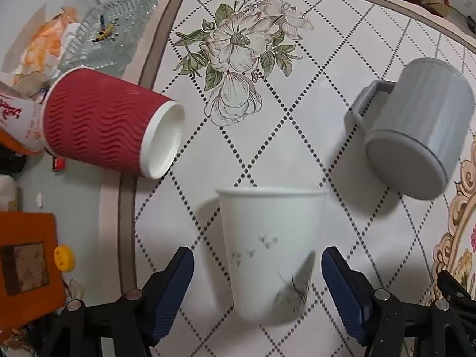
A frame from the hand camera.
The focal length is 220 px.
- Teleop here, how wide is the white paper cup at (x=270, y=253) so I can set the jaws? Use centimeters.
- It's about 5.3 cm across.
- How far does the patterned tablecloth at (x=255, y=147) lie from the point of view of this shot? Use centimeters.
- 18.6 cm or so.
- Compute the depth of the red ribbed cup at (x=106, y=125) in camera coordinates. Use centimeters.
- Maybe 12.1 cm.
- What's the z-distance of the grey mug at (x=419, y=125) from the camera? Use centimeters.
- Somewhere near 11.4 cm.
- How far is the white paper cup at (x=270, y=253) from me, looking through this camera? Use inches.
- I'd estimate 4.6 in.
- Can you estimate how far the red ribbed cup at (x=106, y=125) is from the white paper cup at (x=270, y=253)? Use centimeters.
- Around 13.3 cm.
